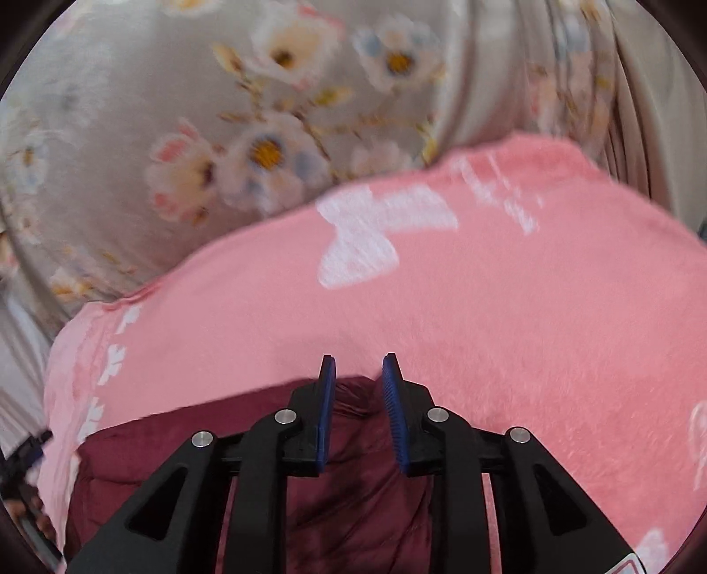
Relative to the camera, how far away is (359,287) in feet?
1.084

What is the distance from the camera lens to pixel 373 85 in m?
0.393

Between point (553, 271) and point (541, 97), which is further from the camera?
point (541, 97)

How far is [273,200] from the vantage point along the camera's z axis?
1.753 ft

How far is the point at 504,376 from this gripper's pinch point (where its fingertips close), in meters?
0.134

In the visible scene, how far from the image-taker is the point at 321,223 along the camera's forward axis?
489 mm

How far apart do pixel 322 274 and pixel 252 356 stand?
0.478 feet

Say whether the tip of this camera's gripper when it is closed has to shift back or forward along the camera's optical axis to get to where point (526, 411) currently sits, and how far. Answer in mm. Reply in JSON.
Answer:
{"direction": "forward", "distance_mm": 30}

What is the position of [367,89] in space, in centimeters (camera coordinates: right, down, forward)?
(2.3, -37.9, 39.7)

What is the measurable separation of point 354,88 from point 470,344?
46.3cm

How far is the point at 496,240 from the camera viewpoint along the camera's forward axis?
0.308 meters

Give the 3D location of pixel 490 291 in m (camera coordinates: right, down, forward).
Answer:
(0.138, -0.006, 0.256)

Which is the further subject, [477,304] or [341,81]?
[341,81]

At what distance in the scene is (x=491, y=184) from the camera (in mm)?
431

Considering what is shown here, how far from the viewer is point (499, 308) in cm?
23.7

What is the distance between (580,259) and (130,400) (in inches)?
26.95

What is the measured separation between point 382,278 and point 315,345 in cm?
11.2

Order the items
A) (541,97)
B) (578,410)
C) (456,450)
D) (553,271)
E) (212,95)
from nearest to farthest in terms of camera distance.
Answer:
1. (456,450)
2. (578,410)
3. (553,271)
4. (212,95)
5. (541,97)

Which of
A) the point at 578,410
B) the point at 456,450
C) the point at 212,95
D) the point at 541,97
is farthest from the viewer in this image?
the point at 541,97

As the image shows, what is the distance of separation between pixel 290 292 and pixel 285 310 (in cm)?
3.2

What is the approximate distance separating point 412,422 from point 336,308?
246mm

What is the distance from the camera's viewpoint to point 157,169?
37.9cm

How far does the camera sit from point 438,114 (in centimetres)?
43.7

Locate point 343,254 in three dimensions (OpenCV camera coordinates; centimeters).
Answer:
(-1.7, -6.1, 39.2)

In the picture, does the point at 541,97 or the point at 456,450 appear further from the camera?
the point at 541,97

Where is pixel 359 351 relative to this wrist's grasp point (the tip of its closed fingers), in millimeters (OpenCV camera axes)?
(4, 16, 131)

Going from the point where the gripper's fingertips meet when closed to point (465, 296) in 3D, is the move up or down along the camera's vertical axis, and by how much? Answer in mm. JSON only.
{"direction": "up", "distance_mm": 37}
